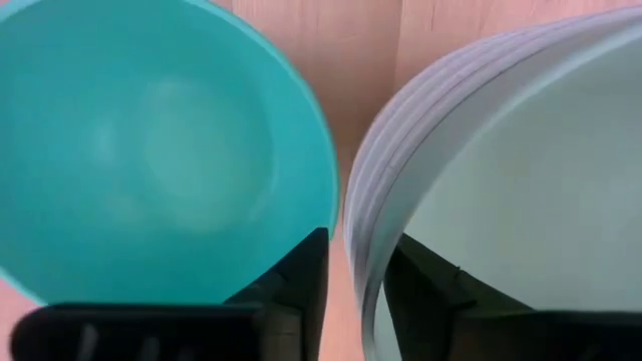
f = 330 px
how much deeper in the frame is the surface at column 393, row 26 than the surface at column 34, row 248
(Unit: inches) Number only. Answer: 1.5
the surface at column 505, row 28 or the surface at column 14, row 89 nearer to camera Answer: surface at column 14, row 89
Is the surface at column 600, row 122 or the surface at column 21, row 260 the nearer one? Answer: surface at column 600, row 122
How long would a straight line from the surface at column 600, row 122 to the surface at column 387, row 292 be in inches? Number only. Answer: 3.9
